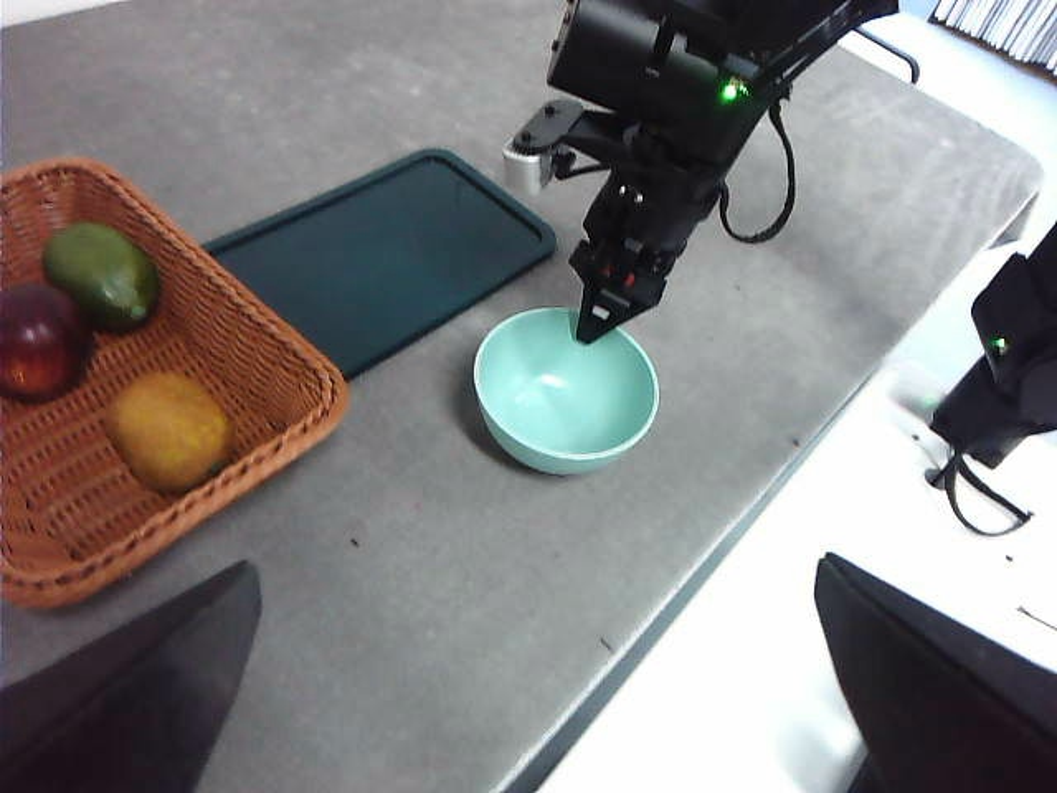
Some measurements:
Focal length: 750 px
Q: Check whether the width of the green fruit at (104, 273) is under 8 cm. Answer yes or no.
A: Yes
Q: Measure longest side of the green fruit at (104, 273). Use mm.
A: 75 mm
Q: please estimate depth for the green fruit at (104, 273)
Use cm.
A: 45.9 cm
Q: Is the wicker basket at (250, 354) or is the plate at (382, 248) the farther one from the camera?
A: The plate
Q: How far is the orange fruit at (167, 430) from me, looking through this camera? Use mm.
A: 406 mm
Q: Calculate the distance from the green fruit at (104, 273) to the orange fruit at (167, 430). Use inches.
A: 4.9 in
